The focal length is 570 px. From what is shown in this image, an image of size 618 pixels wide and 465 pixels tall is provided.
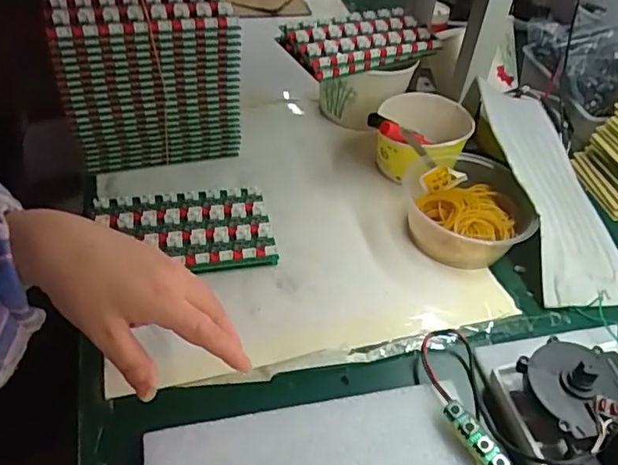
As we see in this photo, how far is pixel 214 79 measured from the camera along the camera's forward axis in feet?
1.980

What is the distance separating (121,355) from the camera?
0.363 m

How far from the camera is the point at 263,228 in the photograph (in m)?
0.574

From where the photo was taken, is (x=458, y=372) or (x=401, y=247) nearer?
(x=458, y=372)

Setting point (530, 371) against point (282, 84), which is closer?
point (530, 371)

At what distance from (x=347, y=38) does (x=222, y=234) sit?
296 mm

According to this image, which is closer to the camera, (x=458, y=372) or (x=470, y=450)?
(x=470, y=450)

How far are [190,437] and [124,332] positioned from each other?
0.110m

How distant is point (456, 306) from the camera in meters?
0.531

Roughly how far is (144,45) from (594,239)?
1.649 feet

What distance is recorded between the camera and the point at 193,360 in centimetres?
46.6

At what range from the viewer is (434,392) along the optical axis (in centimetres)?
46.3

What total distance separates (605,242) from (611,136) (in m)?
0.150

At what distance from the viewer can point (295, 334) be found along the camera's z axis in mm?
506

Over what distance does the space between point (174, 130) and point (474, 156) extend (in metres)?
0.334

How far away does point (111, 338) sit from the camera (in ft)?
1.170

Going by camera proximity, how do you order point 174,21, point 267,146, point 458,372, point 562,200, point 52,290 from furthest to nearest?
point 267,146, point 562,200, point 174,21, point 458,372, point 52,290

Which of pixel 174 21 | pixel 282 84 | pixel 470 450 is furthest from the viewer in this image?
pixel 282 84

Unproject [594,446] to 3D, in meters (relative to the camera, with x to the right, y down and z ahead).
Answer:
(0.209, 0.156, 0.404)

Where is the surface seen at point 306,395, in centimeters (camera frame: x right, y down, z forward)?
(-0.2, 13.1, 45.6)

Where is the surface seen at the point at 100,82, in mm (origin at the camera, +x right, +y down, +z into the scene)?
(-202, -145, 564)

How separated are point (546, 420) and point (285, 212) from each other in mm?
337

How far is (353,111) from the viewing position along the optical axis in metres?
0.725
